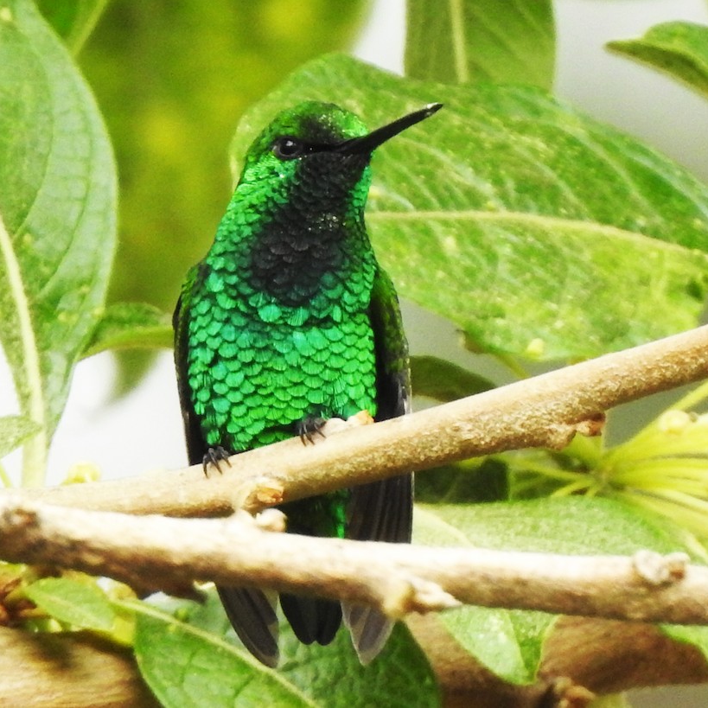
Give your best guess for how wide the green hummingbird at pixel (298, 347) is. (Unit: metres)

0.031

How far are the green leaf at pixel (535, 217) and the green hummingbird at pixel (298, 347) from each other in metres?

0.036

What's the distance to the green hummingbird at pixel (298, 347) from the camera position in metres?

0.254

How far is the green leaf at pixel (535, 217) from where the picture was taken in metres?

0.249

